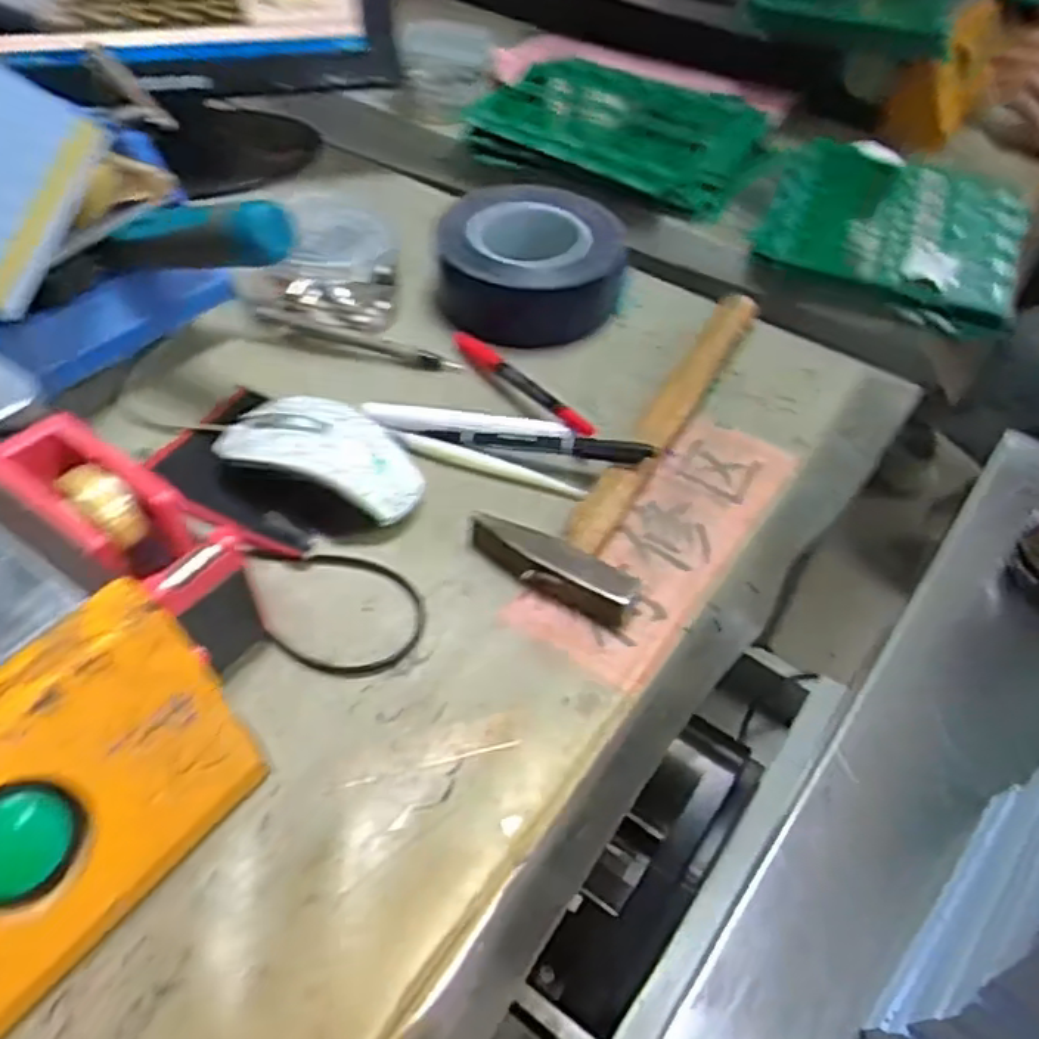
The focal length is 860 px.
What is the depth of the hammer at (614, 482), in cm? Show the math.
Opposite edges: (453, 337), (746, 337)
Physical size across the view ~ 17.9 cm
Apparent size = 746 - 453 = 293 px
Distance from the camera = focal length * physical size / apparent size = 860 * 17.9 / 293 = 52.5 cm
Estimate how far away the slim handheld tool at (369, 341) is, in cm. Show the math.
Opposite edges: (255, 312), (458, 370)
Physical size across the view ~ 14.1 cm
Apparent size = sqrt((458 - 255)**2 + (370 - 312)**2) = 211 px
Distance from the camera = focal length * physical size / apparent size = 860 * 14.1 / 211 = 57.5 cm
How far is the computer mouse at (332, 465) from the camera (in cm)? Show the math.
Opposite edges: (253, 408), (404, 520)
Physical size across the view ~ 10.4 cm
Apparent size = sqrt((404 - 253)**2 + (520 - 408)**2) = 188 px
Distance from the camera = focal length * physical size / apparent size = 860 * 10.4 / 188 = 47.6 cm
